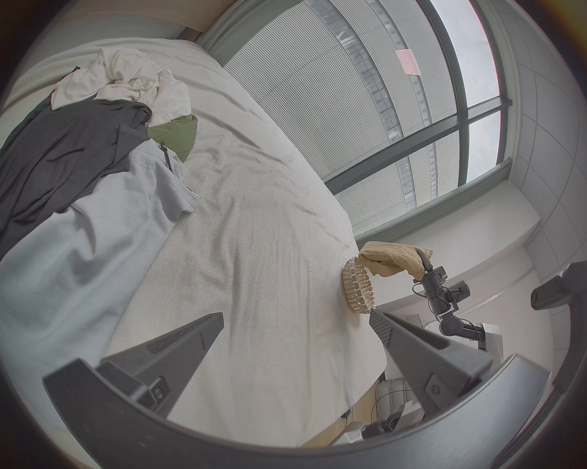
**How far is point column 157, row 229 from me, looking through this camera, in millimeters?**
174 mm from the camera.

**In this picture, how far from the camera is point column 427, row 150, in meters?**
Approximately 1.116 m.

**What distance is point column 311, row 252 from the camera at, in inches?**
Roughly 21.2 in from the viewpoint.

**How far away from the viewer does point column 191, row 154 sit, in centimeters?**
Its depth is about 27.7 cm.

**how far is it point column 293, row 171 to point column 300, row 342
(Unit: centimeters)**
That's roughly 69.6 cm.

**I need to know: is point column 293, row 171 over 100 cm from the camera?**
No.

